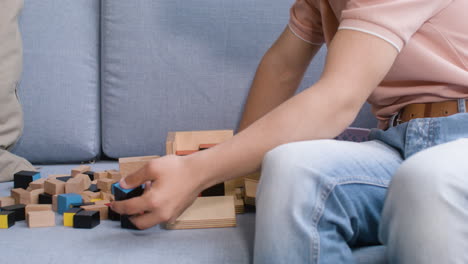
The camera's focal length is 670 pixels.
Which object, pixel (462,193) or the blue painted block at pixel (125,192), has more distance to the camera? The blue painted block at pixel (125,192) is further away.
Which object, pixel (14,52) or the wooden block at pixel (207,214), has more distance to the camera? Pixel (14,52) is further away.
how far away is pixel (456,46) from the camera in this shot Approximately 97.3 cm.
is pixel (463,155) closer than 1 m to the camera yes
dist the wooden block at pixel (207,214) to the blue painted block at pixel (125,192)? About 13.5 cm apart.
